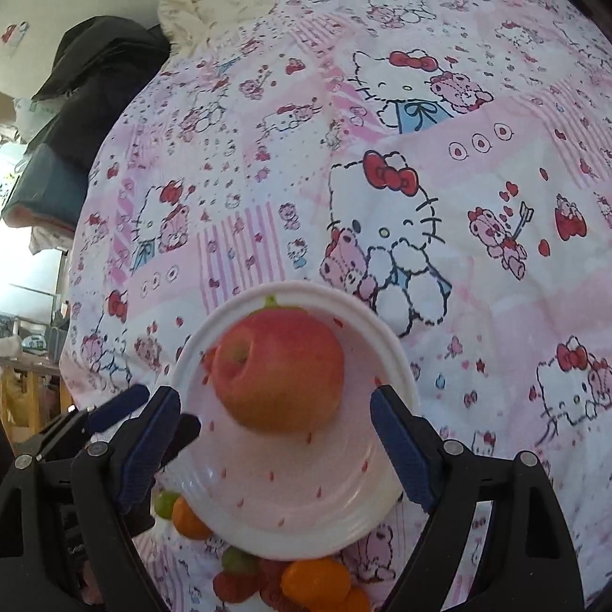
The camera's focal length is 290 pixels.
| dist the orange at (185, 519) to the white-rimmed pink plate at (303, 495) | 0.100 meters. |
| the green fruit at (164, 502) distance to camera | 0.212 meters. |
| farther from lens, the orange at (185, 519) or the apple | The orange. |
